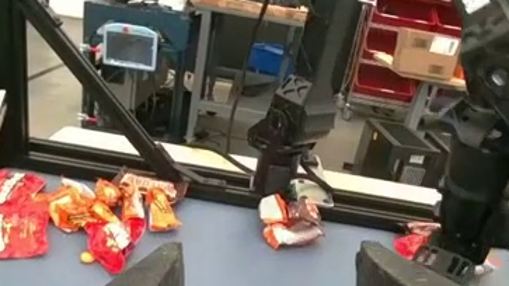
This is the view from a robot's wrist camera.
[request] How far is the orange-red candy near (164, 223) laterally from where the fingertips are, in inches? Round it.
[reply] Left: 3 in.
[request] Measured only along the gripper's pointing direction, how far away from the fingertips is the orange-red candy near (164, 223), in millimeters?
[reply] 373 mm.
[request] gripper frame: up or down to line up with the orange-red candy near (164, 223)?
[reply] Down.
